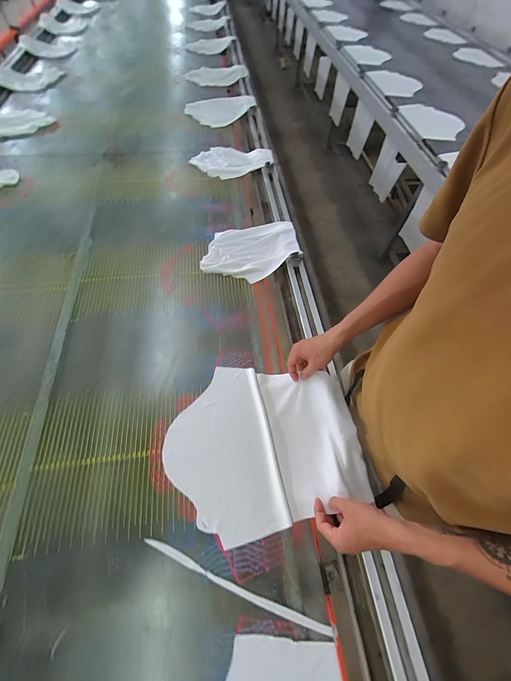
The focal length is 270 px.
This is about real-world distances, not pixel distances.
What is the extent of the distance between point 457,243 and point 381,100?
225.1 cm

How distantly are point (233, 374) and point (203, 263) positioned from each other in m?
0.388

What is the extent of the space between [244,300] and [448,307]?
56.9cm

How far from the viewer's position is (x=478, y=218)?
0.244m

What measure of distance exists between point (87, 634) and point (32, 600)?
109mm

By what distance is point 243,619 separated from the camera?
0.445 meters

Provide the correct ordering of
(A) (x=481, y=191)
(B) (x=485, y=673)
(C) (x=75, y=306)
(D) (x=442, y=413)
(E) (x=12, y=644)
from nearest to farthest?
(A) (x=481, y=191), (D) (x=442, y=413), (E) (x=12, y=644), (C) (x=75, y=306), (B) (x=485, y=673)

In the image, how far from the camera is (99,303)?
76.6cm

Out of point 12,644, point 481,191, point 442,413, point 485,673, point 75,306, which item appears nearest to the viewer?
point 481,191

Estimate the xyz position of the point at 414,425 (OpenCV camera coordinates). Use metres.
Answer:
(0.193, 0.103, 0.333)

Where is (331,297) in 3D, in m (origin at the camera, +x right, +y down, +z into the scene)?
(0.535, -0.307, 1.907)

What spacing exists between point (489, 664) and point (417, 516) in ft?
4.208

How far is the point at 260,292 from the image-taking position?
808 mm

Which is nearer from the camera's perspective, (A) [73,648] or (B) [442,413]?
(B) [442,413]

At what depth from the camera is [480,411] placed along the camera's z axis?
245 mm

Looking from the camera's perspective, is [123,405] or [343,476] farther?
[123,405]

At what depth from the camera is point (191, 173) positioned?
44.08 inches

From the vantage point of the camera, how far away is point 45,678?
40.8cm

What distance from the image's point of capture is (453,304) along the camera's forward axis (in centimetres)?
26.6

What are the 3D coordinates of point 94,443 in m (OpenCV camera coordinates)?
(-0.340, 0.216, 0.569)

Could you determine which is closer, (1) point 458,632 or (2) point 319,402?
(2) point 319,402

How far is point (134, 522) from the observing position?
50.9cm

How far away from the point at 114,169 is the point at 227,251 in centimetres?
66.8
